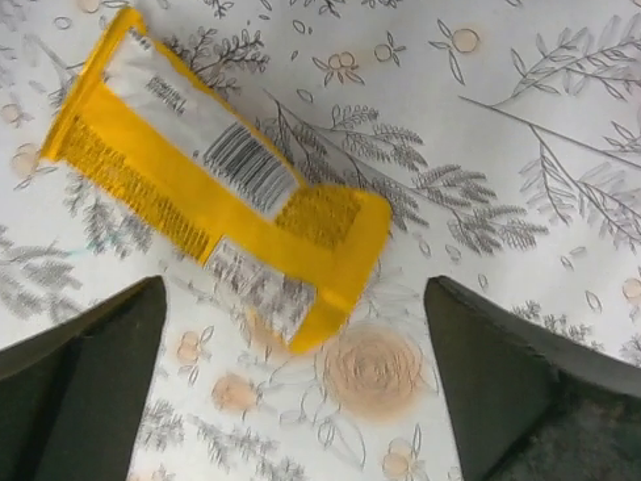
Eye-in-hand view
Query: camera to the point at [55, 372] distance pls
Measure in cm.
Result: 8
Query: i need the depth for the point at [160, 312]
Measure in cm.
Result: 15
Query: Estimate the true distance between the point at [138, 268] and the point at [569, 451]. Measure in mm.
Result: 170
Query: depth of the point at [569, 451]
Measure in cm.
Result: 8
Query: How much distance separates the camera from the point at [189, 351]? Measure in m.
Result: 0.21
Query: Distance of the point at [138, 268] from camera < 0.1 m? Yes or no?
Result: no
